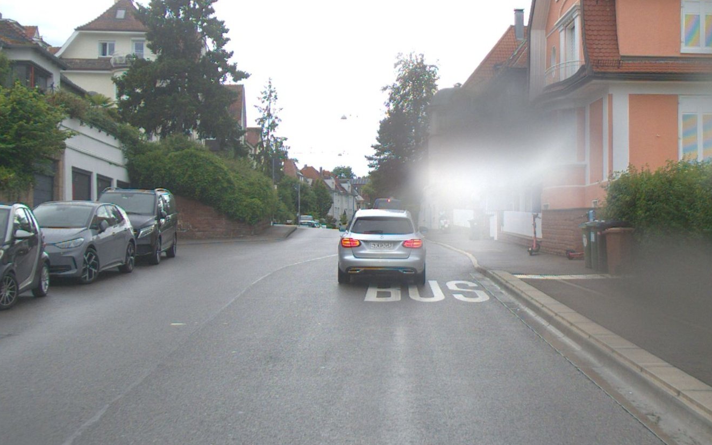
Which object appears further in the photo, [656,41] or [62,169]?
[62,169]

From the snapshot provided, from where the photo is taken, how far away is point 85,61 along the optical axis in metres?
65.8

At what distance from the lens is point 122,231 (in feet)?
63.2

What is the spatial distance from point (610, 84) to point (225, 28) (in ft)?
82.9

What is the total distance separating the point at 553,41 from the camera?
3515 cm

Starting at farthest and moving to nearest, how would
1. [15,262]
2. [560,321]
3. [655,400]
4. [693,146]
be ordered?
[693,146]
[15,262]
[560,321]
[655,400]

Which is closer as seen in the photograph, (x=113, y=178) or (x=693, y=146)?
(x=693, y=146)

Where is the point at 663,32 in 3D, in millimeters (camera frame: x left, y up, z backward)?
(-10038, 5917, -27778)

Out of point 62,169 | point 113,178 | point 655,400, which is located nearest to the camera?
point 655,400

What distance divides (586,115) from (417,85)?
40261mm

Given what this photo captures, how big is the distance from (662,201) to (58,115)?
17.7 meters

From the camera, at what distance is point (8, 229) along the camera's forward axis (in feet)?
48.1

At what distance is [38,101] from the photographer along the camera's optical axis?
84.3ft

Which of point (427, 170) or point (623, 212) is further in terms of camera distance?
point (427, 170)

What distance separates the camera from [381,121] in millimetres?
72968

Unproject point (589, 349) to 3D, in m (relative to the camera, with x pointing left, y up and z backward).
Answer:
(-2.57, -1.33, -9.42)

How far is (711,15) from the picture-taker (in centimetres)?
2783

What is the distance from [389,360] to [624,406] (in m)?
2.77

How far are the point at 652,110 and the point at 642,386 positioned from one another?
72.4ft

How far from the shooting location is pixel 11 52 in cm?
3656

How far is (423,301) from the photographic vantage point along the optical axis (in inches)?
567

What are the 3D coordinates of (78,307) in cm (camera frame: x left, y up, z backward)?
(421, -123, -1346)

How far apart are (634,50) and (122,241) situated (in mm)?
17475
